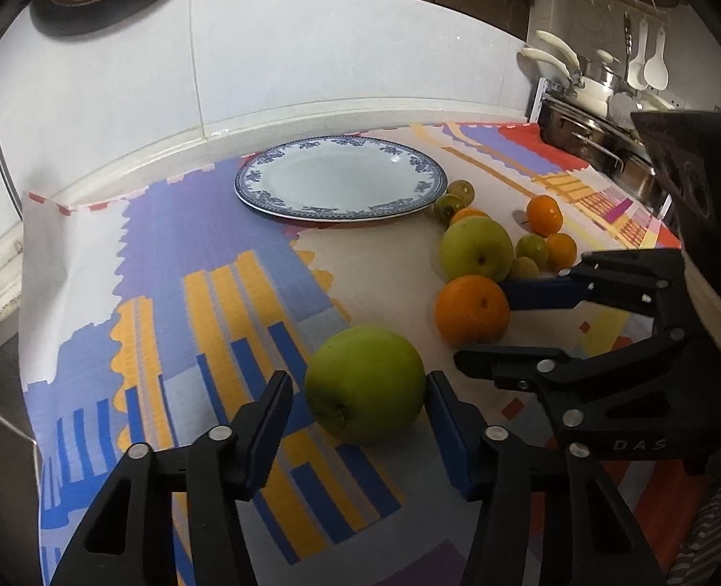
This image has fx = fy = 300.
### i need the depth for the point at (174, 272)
The depth of the point at (174, 272) is 19.3 cm.

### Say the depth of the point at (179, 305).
From the lens, the point at (179, 305) is about 17.1 cm away.

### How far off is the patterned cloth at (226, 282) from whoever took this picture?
The range from the camera to the patterned cloth at (226, 282) is 18.7 cm.

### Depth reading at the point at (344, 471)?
The photo places the point at (344, 471) at a depth of 11.2 cm.

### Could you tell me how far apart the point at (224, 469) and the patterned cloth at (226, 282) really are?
The 3D distance between the point at (224, 469) and the patterned cloth at (226, 282) comes to 14.8 cm.

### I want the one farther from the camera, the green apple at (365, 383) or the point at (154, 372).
Depth comparison of the green apple at (365, 383) and the point at (154, 372): the farther is the point at (154, 372).

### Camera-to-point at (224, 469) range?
The z-distance from the camera to the point at (224, 469) is 6.0 cm.

